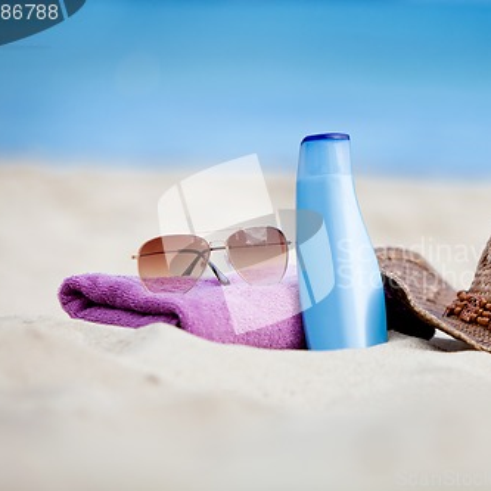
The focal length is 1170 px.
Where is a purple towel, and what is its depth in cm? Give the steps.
Location: (192, 308)
Edge pixels: (59, 294), (301, 317)
Size in pixels = √((301 − 59)² + (317 − 294)²) = 243 px
Actual size ≈ 21.7 cm
Distance from the camera = focal length × actual size ÷ size in pixels = 1170 × 21.7 ÷ 243 = 104.5 cm
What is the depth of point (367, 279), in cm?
104.4
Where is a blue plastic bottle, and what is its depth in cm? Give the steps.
Location: (335, 251)
Edge pixels: (319, 134), (348, 347)
Size in pixels = √((348 − 319)² + (347 − 134)²) = 215 px
Actual size ≈ 19.0 cm
Distance from the camera = focal length × actual size ÷ size in pixels = 1170 × 19.0 ÷ 215 = 103.4 cm
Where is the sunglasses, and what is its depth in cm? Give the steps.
Location: (195, 258)
Edge pixels: (139, 266), (288, 251)
Size in pixels = √((288 − 139)² + (266 − 251)²) = 150 px
Actual size ≈ 14.1 cm
Distance from the camera = focal length × actual size ÷ size in pixels = 1170 × 14.1 ÷ 150 = 110.0 cm
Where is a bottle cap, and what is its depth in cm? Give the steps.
Location: (325, 155)
Edge pixels: (300, 162), (350, 148)
Size in pixels = √((350 − 300)² + (162 − 148)²) = 52 px
Actual size ≈ 4.6 cm
Distance from the camera = focal length × actual size ÷ size in pixels = 1170 × 4.6 ÷ 52 = 103.5 cm
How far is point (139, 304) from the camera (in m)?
1.024
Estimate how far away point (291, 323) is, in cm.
105.6
